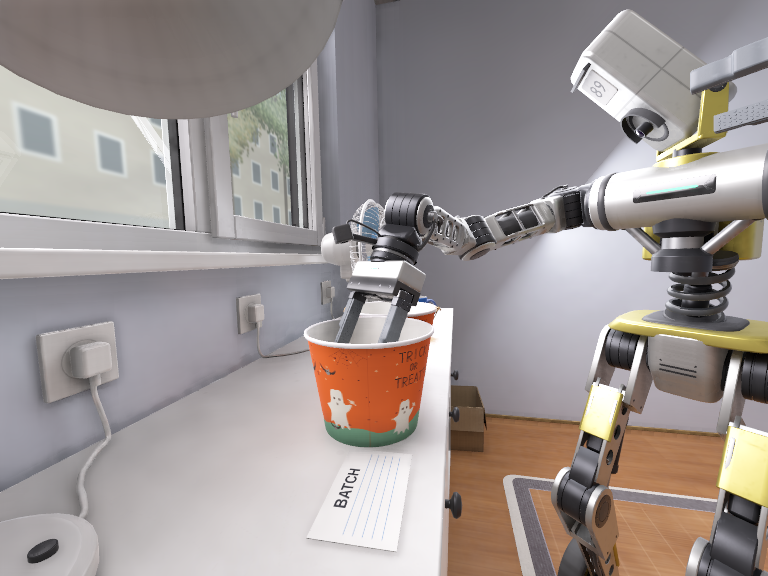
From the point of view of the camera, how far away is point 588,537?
0.76 meters

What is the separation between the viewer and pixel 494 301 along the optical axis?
1.96 m

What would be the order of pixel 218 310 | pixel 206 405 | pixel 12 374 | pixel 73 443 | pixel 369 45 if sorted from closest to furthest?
pixel 12 374
pixel 73 443
pixel 206 405
pixel 218 310
pixel 369 45

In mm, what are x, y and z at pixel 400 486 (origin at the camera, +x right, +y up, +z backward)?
(17, -201, -324)

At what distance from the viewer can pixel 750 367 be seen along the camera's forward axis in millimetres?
615

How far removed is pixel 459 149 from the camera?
1918 millimetres

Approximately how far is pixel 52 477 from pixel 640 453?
2195mm

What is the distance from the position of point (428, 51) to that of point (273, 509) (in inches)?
90.87

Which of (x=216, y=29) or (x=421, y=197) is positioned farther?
(x=421, y=197)

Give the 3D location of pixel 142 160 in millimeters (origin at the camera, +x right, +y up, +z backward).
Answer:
(-1769, 934, -2339)

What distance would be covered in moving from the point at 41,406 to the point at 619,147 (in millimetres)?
2349

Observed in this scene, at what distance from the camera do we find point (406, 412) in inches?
15.90

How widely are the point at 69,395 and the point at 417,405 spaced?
44.0cm

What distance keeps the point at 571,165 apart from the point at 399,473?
2.00m

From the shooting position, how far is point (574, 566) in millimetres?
862

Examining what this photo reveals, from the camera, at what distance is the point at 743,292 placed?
1.68 m

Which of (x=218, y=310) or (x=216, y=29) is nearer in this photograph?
(x=216, y=29)

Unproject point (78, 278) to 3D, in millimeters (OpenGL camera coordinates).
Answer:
(-399, 12, -417)

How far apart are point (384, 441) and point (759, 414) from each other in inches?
96.66

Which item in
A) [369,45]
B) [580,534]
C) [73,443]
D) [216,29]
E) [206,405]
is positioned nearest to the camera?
[216,29]

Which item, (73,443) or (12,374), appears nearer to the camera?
(12,374)

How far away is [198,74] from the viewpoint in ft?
0.59

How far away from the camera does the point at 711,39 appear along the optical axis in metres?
1.61
